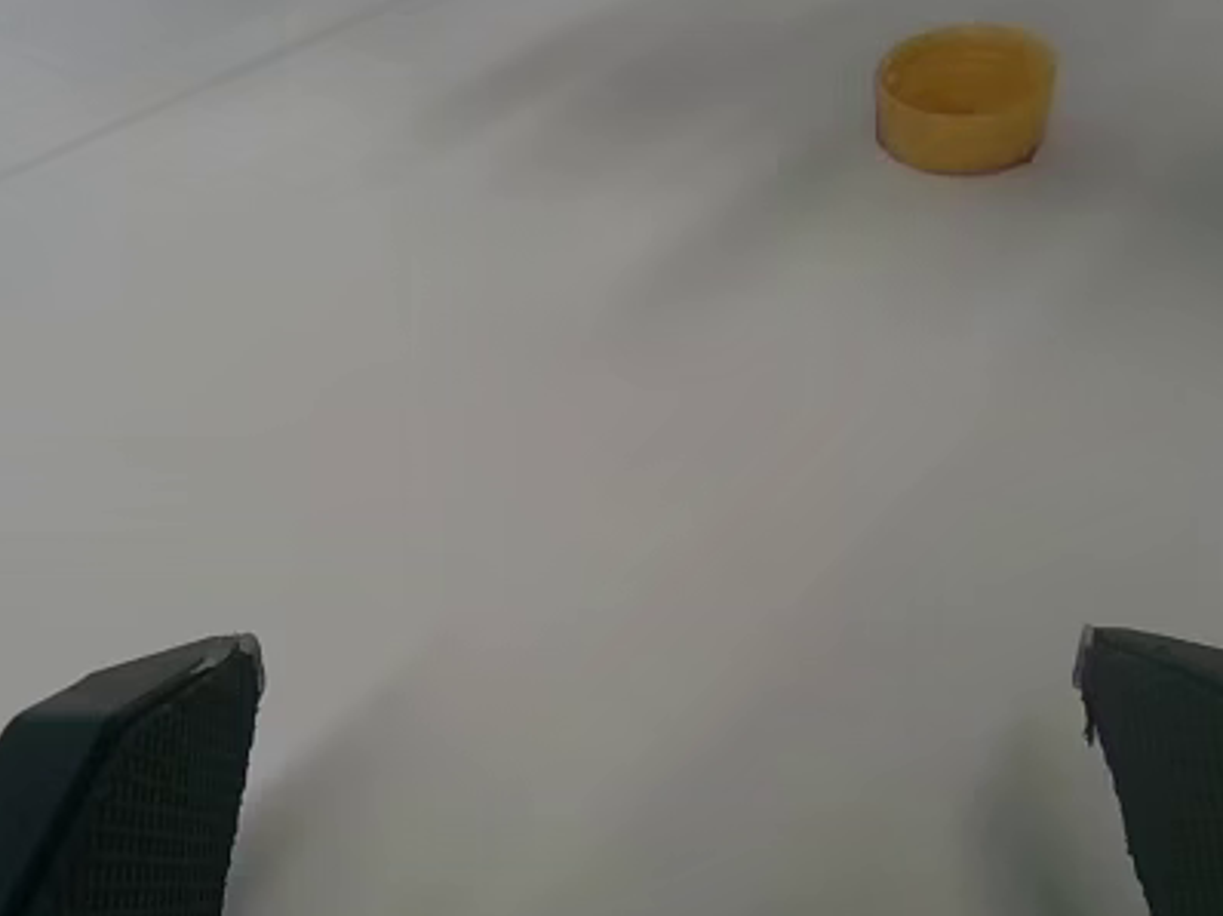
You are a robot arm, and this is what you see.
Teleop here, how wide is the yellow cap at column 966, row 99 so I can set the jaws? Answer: Something like 2.8cm.
